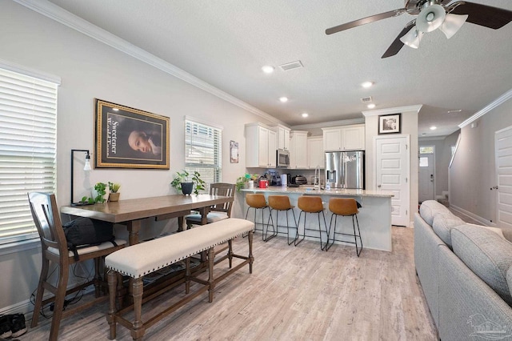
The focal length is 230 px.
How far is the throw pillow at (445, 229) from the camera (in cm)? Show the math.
Opposite edges: (456, 216), (443, 241)
Physical size: about 22.6 cm
Size in the image = sqrt((456 - 443)^2 + (241 - 216)^2) = 28 px
Depth = focal length * physical size / size in the image = 230 * 22.6 / 28 = 185.6 cm
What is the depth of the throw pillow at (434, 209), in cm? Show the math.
Opposite edges: (421, 217), (442, 204)
Physical size: about 25.5 cm
Size in the image = sqrt((442 - 421)^2 + (217 - 204)^2) = 25 px
Depth = focal length * physical size / size in the image = 230 * 25.5 / 25 = 234.6 cm
